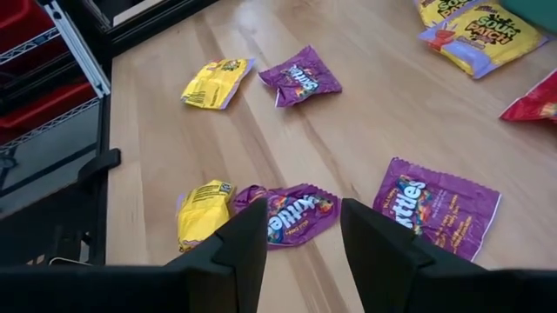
The displacement taking the red candy packet near column 534, row 107 to the purple packet near column 438, row 203, expressed in the camera's left/right, up/down and forward/back, is 81 mm left, 69 mm down and 16 mm back.
In this photo, the way the red candy packet near column 534, row 107 must go, left or right, to reach the small yellow packet near column 204, row 214 is left.
The answer for where the red candy packet near column 534, row 107 is vertically in the image relative to the small yellow packet near column 204, row 214 is up.
